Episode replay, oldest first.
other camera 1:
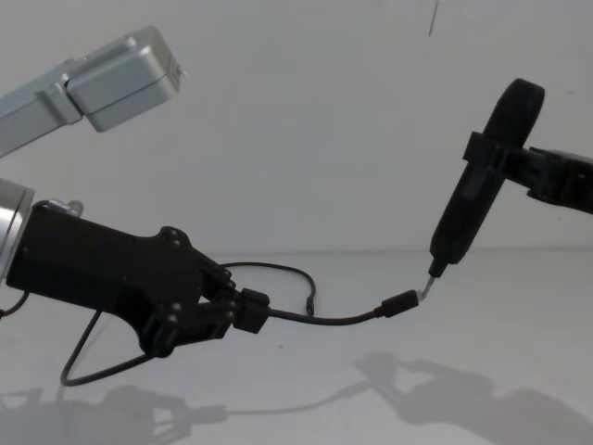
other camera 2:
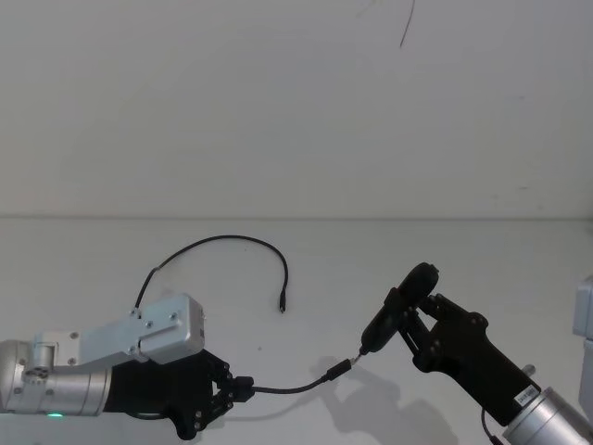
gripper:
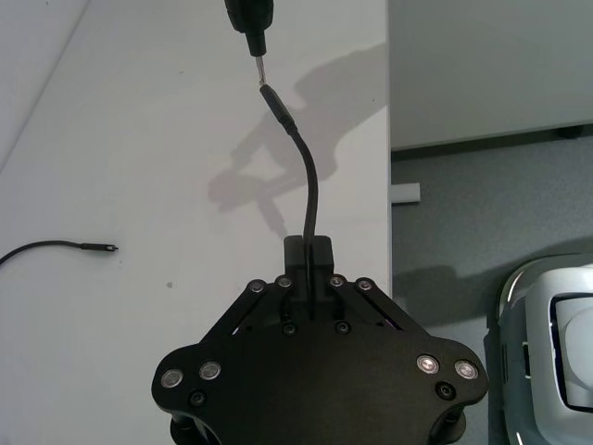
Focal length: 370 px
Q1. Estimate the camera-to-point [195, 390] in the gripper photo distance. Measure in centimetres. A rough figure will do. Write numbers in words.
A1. Ten centimetres

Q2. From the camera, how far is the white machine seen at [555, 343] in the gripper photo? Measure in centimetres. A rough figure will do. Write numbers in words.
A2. Seventy-six centimetres

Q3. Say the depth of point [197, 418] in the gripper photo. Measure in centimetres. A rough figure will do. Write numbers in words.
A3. Nine centimetres

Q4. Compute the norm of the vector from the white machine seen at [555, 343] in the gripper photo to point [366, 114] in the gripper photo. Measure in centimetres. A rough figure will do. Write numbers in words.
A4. Seventy-four centimetres

